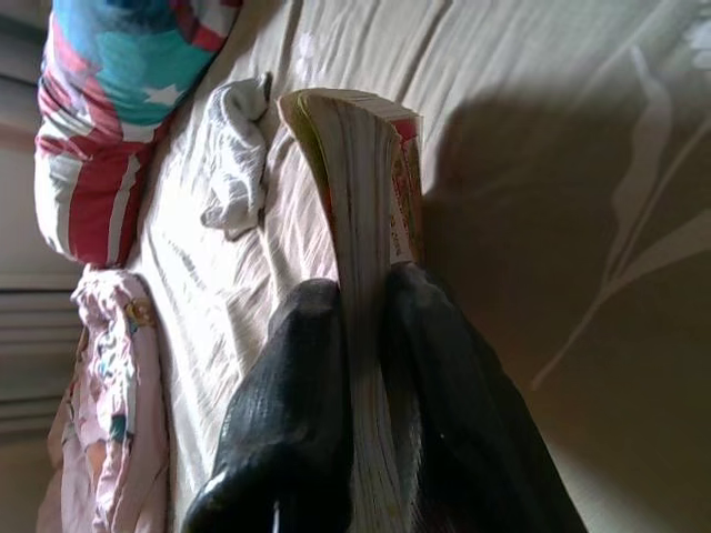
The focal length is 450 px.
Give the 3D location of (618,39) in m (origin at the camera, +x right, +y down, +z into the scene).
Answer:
(0.102, -0.086, 0.167)

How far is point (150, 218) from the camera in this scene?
0.847m

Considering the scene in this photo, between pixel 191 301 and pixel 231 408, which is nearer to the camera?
pixel 231 408

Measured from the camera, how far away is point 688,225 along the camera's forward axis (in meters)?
0.145

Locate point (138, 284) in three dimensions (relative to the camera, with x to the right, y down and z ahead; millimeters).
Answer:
(-410, 42, 850)

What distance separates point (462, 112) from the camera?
237mm

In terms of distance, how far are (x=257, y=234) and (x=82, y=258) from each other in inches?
27.64

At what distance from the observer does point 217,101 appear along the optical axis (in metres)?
0.494

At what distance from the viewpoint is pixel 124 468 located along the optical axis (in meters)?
0.635

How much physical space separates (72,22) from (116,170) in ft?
1.125

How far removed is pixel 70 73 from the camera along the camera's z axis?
639mm

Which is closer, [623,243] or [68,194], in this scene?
[623,243]

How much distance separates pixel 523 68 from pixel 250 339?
343 mm

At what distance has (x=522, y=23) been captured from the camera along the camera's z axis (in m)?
0.207

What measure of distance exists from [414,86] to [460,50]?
3.9 centimetres

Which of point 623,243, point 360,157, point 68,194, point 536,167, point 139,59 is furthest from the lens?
point 68,194

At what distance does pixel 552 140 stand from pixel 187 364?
568mm

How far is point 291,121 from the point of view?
9.8 centimetres

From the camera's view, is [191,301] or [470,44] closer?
[470,44]

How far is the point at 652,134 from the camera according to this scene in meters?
0.156

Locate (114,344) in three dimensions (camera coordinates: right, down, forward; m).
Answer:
(-0.518, 0.180, 0.968)

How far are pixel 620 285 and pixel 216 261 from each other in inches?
18.92

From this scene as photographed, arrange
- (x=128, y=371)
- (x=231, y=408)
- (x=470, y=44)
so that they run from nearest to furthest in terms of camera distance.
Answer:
(x=231, y=408) → (x=470, y=44) → (x=128, y=371)
